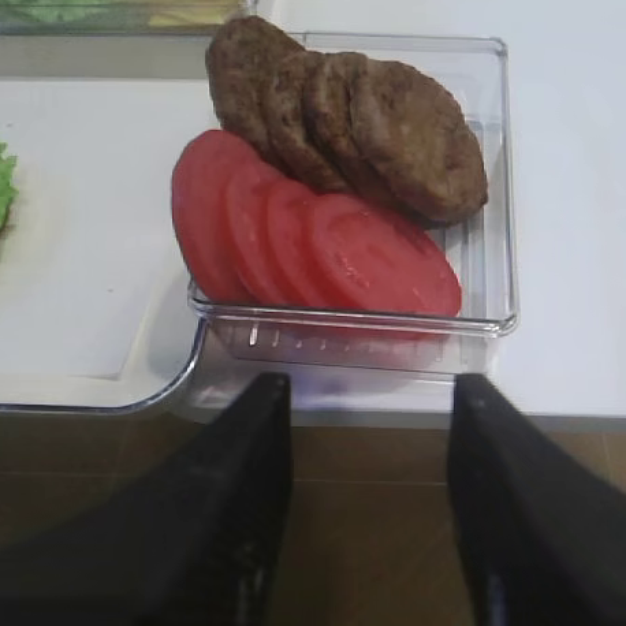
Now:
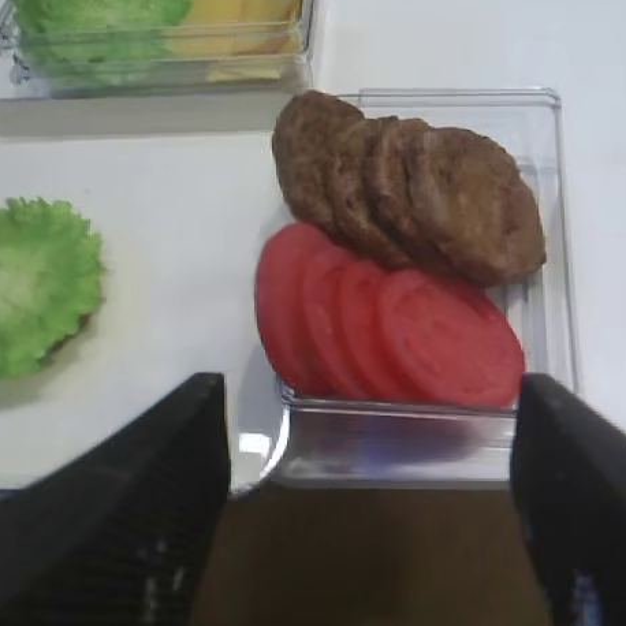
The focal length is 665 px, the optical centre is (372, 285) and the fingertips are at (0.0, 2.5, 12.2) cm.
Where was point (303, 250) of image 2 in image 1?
[229, 159]
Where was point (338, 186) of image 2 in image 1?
[274, 103]
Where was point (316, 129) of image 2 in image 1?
[255, 49]
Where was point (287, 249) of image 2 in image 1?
[212, 155]
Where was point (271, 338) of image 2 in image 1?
[188, 242]
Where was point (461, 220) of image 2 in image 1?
[401, 144]
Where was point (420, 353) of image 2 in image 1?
[351, 269]
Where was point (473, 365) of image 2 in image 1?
[408, 291]
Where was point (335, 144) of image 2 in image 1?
[274, 66]
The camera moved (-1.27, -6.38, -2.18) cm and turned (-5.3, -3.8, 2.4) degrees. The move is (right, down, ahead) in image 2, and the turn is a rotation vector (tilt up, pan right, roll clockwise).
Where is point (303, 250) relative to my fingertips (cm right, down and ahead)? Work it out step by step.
In image 1: (229, 159)
Lens distortion: small
Corrected for the turn = (229, 159) rotated by (5.3, 3.8, -2.4) degrees = (266, 101)
Disparity in y = 101 - 250 = -149 px
Pixels from centre = 101 - 285 = -184 px
Depth = (focal length * move down - pixels from centre * move ahead) / disparity = (665 * (-6.38) - (-184) * (-2.18)) / (-149) = (-4242.7 - 401.12) / (-149) = -4643.82 / (-149) = 31.2 cm
Right of the camera = (x - centre x) * depth / focal length = (303 - 372) * 31.2 / 665 = -3.2 cm
Down from the camera = (y - centre y) * depth / focal length = (250 - 285) * 31.2 / 665 = -1.6 cm
From the fingertips = (right, down, depth) - fingertips = (-3.2, -1.6, 31.2) - (0.0, 2.5, 12.2) = (-3.2, -4.1, 19.0) cm
Is that point where the fingertips would close? no
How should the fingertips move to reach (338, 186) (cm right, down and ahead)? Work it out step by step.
In image 1: (274, 103)
Lens distortion: small
Corrected for the turn = (274, 103) rotated by (5.3, 3.8, -2.4) degrees = (307, 40)
Disparity in y = 40 - 186 = -146 px
Pixels from centre = 40 - 285 = -245 px
Depth = (focal length * move down - pixels from centre * move ahead) / disparity = (665 * (-6.38) - (-245) * (-2.18)) / (-146) = (-4242.7 - 534.1) / (-146) = -4776.8 / (-146) = 32.7 cm
Right of the camera = (x - centre x) * depth / focal length = (338 - 372) * 32.7 / 665 = -1.7 cm
Down from the camera = (y - centre y) * depth / focal length = (186 - 285) * 32.7 / 665 = -4.9 cm
From the fingertips = (right, down, depth) - fingertips = (-1.7, -4.9, 32.7) - (0.0, 2.5, 12.2) = (-1.7, -7.4, 20.5) cm
Is that point where the fingertips would close? no
